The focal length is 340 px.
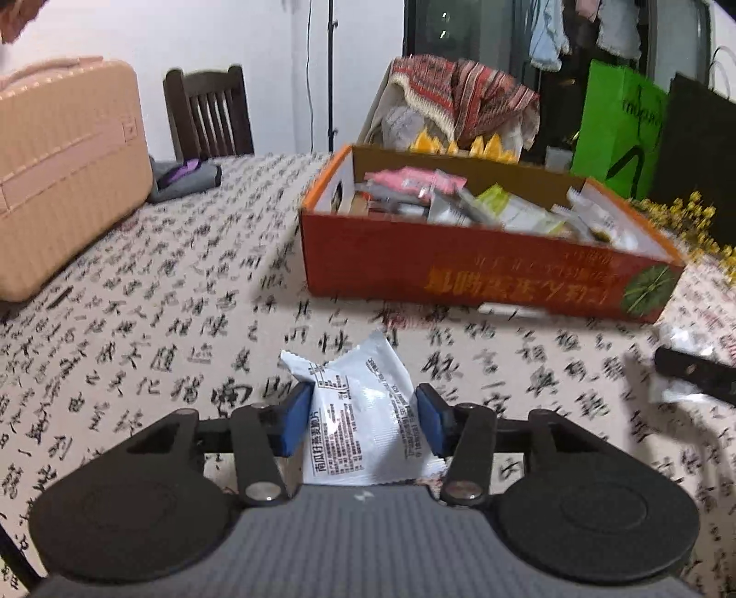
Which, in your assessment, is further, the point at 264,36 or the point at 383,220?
the point at 264,36

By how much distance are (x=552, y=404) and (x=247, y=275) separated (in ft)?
0.838

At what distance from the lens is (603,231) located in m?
0.220

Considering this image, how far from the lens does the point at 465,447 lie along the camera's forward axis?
78 mm

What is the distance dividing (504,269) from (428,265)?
0.054 meters

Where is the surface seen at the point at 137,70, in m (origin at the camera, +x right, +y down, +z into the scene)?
(-0.491, -0.508, 0.483)

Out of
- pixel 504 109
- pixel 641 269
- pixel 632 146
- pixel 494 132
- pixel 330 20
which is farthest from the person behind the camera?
pixel 330 20

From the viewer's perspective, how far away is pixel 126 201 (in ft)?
1.240

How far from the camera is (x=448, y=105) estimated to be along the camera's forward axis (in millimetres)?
951

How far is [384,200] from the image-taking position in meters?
0.273

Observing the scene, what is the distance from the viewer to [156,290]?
26.5cm

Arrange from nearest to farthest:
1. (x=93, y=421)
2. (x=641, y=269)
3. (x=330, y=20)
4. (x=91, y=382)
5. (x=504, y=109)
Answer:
(x=93, y=421) → (x=91, y=382) → (x=641, y=269) → (x=504, y=109) → (x=330, y=20)

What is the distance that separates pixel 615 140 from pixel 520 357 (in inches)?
19.94

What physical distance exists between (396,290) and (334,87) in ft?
5.324

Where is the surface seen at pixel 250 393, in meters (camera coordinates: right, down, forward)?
(-0.067, 0.050, 0.189)

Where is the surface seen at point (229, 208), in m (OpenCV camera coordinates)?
(-0.177, -0.128, 0.410)

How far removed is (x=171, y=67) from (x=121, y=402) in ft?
2.769

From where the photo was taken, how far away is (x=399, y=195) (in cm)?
27.1

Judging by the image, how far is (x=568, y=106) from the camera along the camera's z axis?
247.0 cm

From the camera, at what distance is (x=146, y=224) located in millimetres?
369

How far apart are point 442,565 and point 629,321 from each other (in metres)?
0.305

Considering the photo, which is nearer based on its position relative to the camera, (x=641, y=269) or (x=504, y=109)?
(x=641, y=269)
